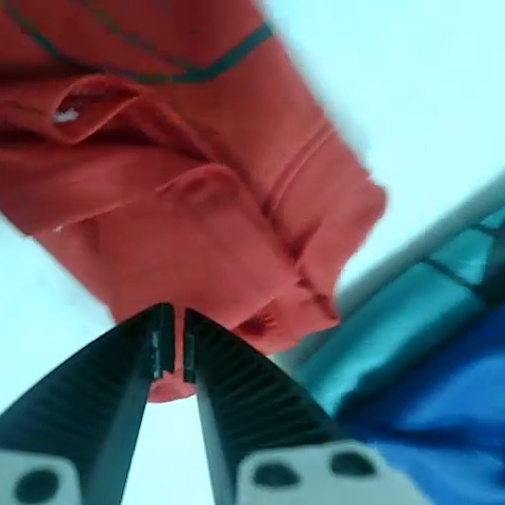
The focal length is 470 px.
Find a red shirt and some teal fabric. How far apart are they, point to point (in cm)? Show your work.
Red shirt: pixel (150, 136), depth: about 16.6 cm
Teal fabric: pixel (476, 270), depth: about 16.5 cm
Difference in the image plane: about 12.2 cm
Depth difference = 16.6 - 16.5 = 0.1 cm
Straight-line distance = sqrt(difference in the image plane^2 + depth difference^2) = sqrt(12.2^2 + 0.1^2) = 12.2 cm
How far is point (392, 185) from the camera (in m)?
0.17
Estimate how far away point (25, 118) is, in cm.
15.7
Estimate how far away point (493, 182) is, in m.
0.17
